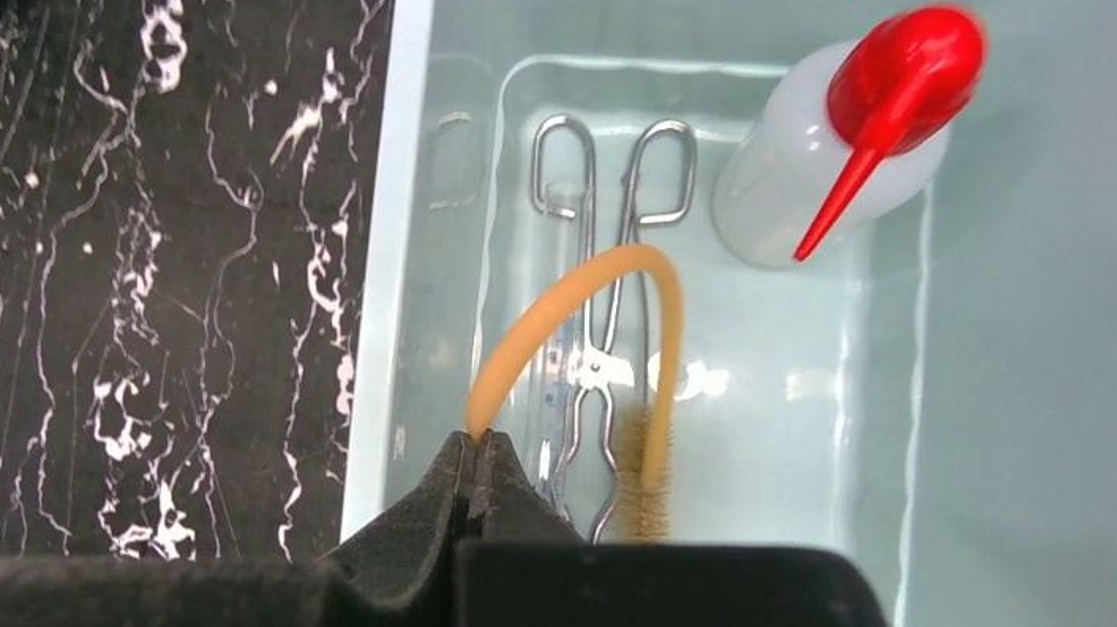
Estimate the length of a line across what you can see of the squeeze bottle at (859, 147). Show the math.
True span ≈ 5.7 cm
Edge pixels: (808, 57), (895, 208)
Span in the image = √((895 − 808)² + (208 − 57)²) = 174 px
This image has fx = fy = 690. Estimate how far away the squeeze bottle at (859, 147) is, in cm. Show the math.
Distance = focal length × true span ÷ span in the image = 690 × 5.7 ÷ 174 = 22.6 cm
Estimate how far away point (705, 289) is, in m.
0.320
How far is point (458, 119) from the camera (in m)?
0.224
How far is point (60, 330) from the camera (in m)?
0.349
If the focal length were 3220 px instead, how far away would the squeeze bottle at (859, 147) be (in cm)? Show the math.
Distance = focal length × true span ÷ span in the image = 3220 × 5.7 ÷ 174 = 105.5 cm
